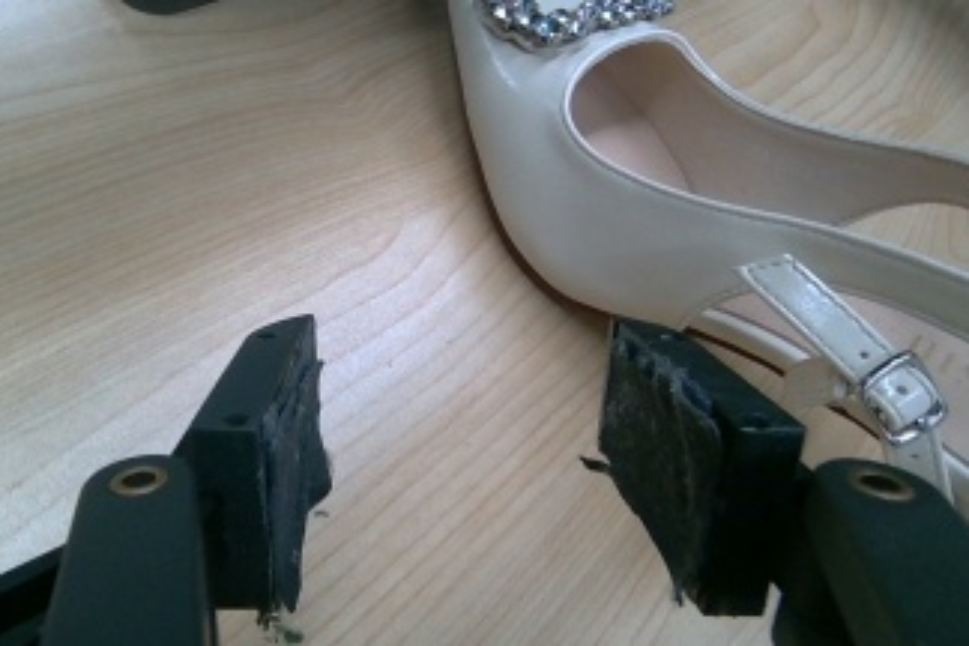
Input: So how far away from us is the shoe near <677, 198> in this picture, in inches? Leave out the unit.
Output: 5.9
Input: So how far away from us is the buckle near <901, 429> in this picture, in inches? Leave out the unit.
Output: 4.6
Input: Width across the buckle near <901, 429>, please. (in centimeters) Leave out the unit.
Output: 1.2
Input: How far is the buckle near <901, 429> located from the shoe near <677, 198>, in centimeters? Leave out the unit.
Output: 6.5
